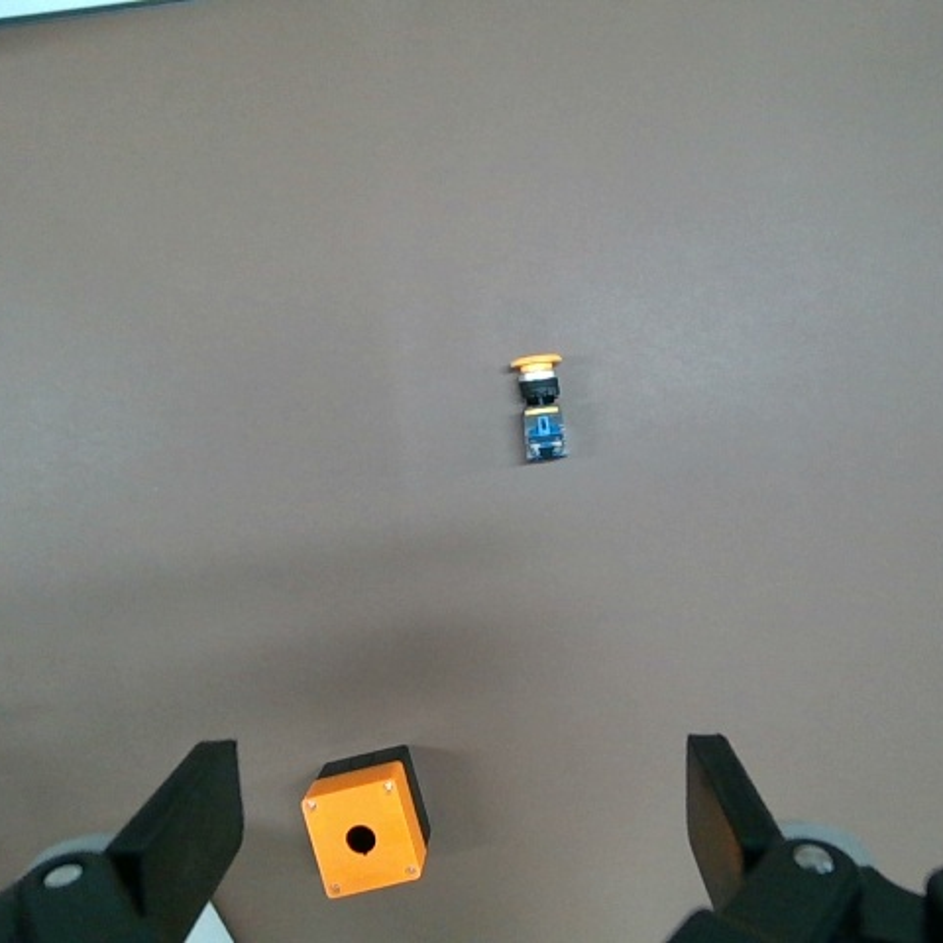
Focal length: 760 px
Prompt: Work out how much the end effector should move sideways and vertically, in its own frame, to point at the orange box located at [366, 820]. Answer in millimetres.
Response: left: 92 millimetres, down: 234 millimetres

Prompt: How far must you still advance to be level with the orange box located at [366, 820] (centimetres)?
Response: ~36.1 centimetres

